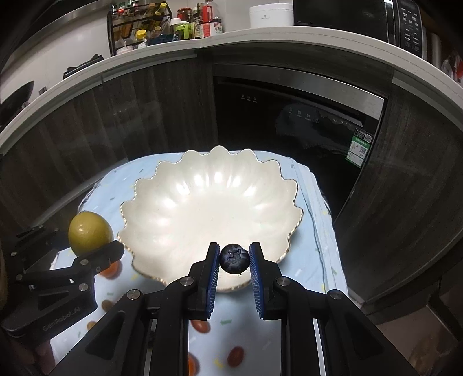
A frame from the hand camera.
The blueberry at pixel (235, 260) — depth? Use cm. 10.9 centimetres.
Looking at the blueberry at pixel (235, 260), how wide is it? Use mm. 20 millimetres.
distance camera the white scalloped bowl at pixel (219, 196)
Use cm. 34.6 centimetres.
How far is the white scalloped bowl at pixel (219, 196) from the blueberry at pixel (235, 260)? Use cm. 24.3 centimetres.
